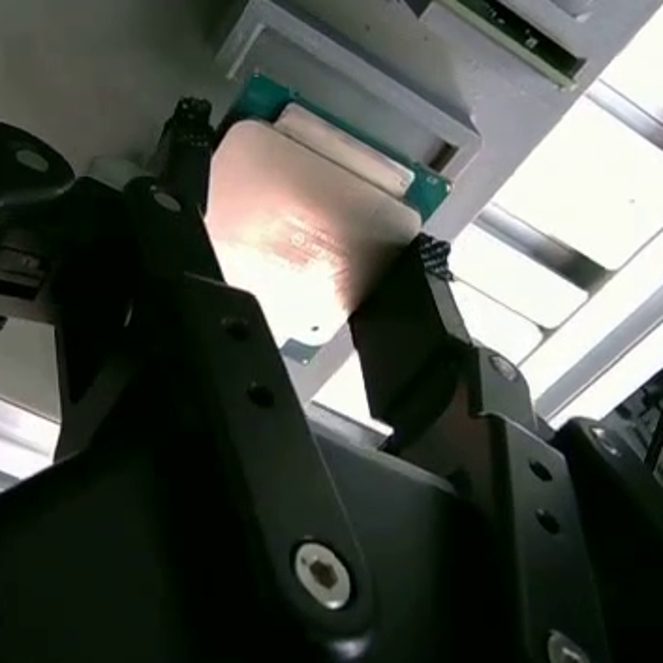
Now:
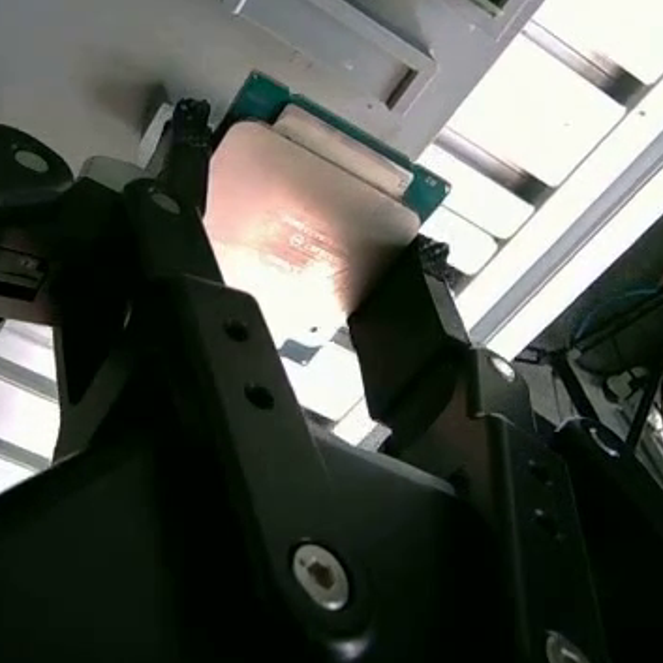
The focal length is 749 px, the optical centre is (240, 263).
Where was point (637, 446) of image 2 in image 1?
[655, 469]
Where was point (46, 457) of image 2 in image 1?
hidden
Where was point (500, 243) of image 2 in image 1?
[546, 332]
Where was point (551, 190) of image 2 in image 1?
[609, 274]
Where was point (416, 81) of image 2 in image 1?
[456, 158]
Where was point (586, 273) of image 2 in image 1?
[646, 365]
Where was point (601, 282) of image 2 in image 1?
hidden
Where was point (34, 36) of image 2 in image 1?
out of view
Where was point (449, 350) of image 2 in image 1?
on the gripper
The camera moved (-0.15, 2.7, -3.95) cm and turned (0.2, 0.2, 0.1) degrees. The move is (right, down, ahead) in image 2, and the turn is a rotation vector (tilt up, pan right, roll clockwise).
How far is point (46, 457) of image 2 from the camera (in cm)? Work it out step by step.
Same point in image 1: hidden, so can't triangulate
Estimated depth ≈ 30.7 cm
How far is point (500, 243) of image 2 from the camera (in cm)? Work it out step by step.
Same point in image 1: (546, 332)
Lens distortion: small
Corrected for the turn = (546, 332) rotated by (-0.2, -0.2, -0.1) degrees = (543, 334)
Parallax in y = 334 − 243 = 91 px
Pixels from centre = 334 − 263 = 71 px
Depth = (focal length × move down − pixels from centre × move ahead) / parallax = (749 × 2.7 − 71 × (-3.95)) / 91 = (2022.3 − (-280.45)) / 91 = 2302.75 / 91 = 25.3 cm
